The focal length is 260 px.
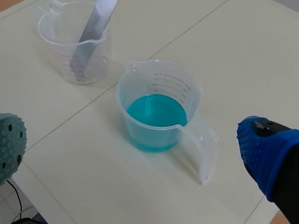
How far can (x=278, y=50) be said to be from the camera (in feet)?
1.45

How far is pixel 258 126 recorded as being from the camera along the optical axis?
0.329 feet

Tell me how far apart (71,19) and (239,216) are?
34.6 cm

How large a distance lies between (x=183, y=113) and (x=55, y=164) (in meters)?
0.17

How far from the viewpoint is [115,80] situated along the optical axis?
1.320 ft

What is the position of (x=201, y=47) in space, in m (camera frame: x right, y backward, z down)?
(0.087, -0.442, -0.109)

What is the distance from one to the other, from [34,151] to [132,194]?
140mm

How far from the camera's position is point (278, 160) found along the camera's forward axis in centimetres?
8.7

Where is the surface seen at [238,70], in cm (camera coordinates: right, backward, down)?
(14.3, -41.7, -6.7)

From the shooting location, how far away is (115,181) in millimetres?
318

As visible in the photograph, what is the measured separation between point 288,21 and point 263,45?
89mm

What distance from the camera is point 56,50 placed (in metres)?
0.33

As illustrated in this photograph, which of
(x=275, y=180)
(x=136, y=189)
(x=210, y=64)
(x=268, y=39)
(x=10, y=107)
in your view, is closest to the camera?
(x=275, y=180)

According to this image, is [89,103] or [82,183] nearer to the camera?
[82,183]

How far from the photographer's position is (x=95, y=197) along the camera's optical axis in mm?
307

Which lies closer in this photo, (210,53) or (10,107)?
(10,107)

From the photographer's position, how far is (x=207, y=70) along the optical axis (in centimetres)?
41.6
